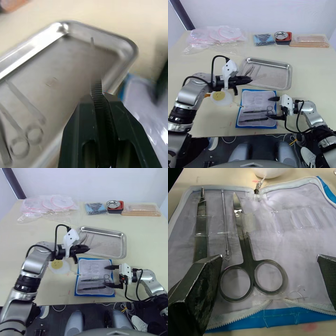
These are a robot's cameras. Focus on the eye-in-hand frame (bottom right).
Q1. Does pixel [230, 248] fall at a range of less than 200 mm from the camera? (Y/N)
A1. Y

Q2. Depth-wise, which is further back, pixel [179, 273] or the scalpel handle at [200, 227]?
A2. scalpel handle at [200, 227]

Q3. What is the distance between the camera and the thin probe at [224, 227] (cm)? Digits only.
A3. 12.3

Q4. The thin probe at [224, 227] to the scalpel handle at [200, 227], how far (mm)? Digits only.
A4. 21

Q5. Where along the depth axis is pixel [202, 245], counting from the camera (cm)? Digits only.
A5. 10.9

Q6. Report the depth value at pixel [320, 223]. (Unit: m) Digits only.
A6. 0.122

